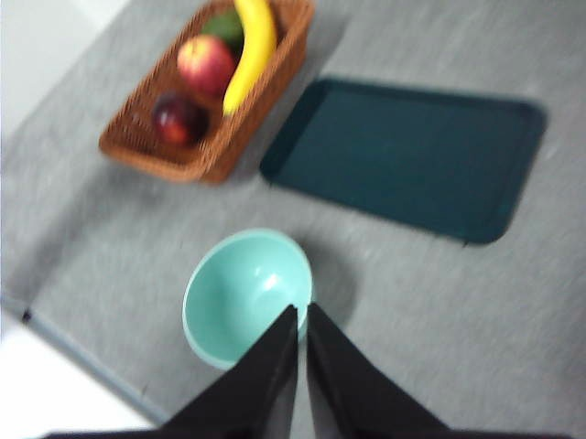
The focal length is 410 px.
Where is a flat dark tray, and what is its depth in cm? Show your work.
Pixel: (407, 155)
Endpoints: (293, 110), (525, 181)
Size in the image = √((525 − 293)² + (181 − 110)²) = 243 px
Physical size ≈ 27.0 cm
Depth = focal length × physical size ÷ size in the image = 410 × 27.0 ÷ 243 = 45.6 cm
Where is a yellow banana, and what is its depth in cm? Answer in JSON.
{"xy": [249, 50], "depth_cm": 51.3}
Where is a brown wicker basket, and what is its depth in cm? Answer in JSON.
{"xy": [206, 158], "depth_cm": 43.9}
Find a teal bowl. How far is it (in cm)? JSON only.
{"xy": [245, 294], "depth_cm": 39.8}
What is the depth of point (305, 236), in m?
0.421
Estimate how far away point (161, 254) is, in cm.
47.7
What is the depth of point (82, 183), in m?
0.595
